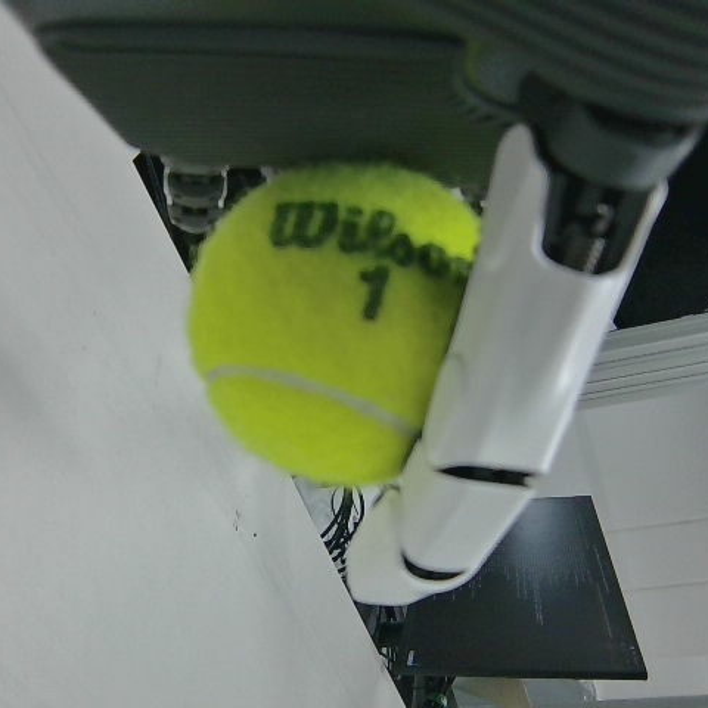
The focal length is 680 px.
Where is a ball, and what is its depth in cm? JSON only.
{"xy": [332, 323], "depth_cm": 9.6}
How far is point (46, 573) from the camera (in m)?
0.412
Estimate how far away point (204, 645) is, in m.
0.587
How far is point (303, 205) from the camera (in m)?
0.096
